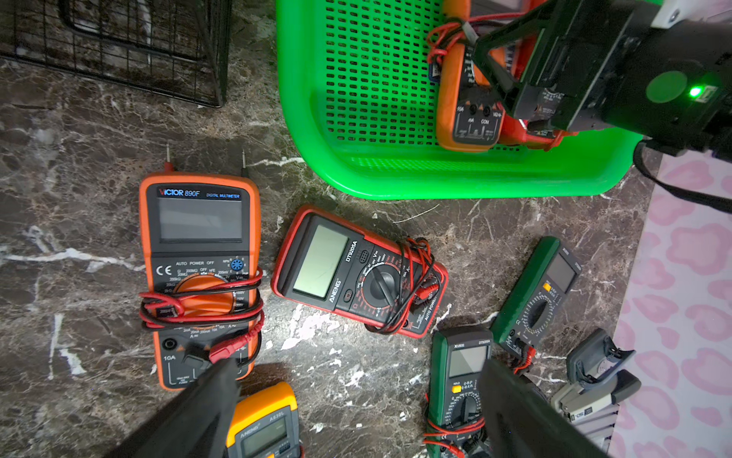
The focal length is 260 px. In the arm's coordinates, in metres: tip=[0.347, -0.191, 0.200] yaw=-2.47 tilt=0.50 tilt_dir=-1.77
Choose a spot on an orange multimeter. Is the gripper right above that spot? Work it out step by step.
Orange multimeter: at (202, 313)
Spot straight below the gripper: (294, 262)
Error right in the picture ≈ -0.073 m
Error up in the picture ≈ -0.028 m
Picture right, in the arm's axes = (cos(yaw), sin(yaw)) = (cos(-2.47), sin(-2.47)) = (-0.783, -0.622)
Picture up, in the arm's axes = (-sin(yaw), cos(yaw)) = (0.622, -0.783)
Move = error right × picture right + error up × picture up = -0.073 × (-0.783, -0.622) + (-0.028) × (0.622, -0.783) = (0.040, 0.067) m
Target = tip + move = (0.347, -0.191) + (0.040, 0.067) = (0.387, -0.124) m
Distance to move = √(0.040² + 0.067²) = 0.078 m
Lined up (within 0.02 m)? 0.078 ≥ 0.02, so no
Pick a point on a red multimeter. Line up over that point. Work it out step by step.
Red multimeter: at (344, 271)
Spot straight below the gripper: (294, 262)
Error right in the picture ≈ 0.048 m
Error up in the picture ≈ -0.013 m
Picture right, in the arm's axes = (cos(yaw), sin(yaw)) = (cos(-2.47), sin(-2.47)) = (-0.783, -0.622)
Picture up, in the arm's axes = (-sin(yaw), cos(yaw)) = (0.622, -0.783)
Move = error right × picture right + error up × picture up = 0.048 × (-0.783, -0.622) + (-0.013) × (0.622, -0.783) = (-0.046, -0.020) m
Target = tip + move = (0.347, -0.191) + (-0.046, -0.020) = (0.301, -0.211) m
Distance to move = √((-0.046)² + (-0.020)²) = 0.050 m
Already lined up (within 0.02 m)? 0.050 ≥ 0.02, so no
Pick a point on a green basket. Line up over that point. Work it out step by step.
Green basket: at (357, 89)
Spot straight below the gripper: (294, 262)
Error right in the picture ≈ 0.068 m
Error up in the picture ≈ 0.149 m
Picture right, in the arm's axes = (cos(yaw), sin(yaw)) = (cos(-2.47), sin(-2.47)) = (-0.783, -0.622)
Picture up, in the arm's axes = (-sin(yaw), cos(yaw)) = (0.622, -0.783)
Move = error right × picture right + error up × picture up = 0.068 × (-0.783, -0.622) + 0.149 × (0.622, -0.783) = (0.039, -0.159) m
Target = tip + move = (0.347, -0.191) + (0.039, -0.159) = (0.386, -0.350) m
Distance to move = √(0.039² + (-0.159)²) = 0.164 m
Already lined up (within 0.02 m)? 0.164 ≥ 0.02, so no
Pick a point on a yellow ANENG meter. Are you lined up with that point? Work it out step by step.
Yellow ANENG meter: at (263, 431)
Spot straight below the gripper: (294, 262)
Error right in the picture ≈ -0.034 m
Error up in the picture ≈ -0.153 m
Picture right, in the arm's axes = (cos(yaw), sin(yaw)) = (cos(-2.47), sin(-2.47)) = (-0.783, -0.622)
Picture up, in the arm's axes = (-sin(yaw), cos(yaw)) = (0.622, -0.783)
Move = error right × picture right + error up × picture up = -0.034 × (-0.783, -0.622) + (-0.153) × (0.622, -0.783) = (-0.069, 0.141) m
Target = tip + move = (0.347, -0.191) + (-0.069, 0.141) = (0.278, -0.050) m
Distance to move = √((-0.069)² + 0.141²) = 0.157 m
Lined up (within 0.02 m)? 0.157 ≥ 0.02, so no
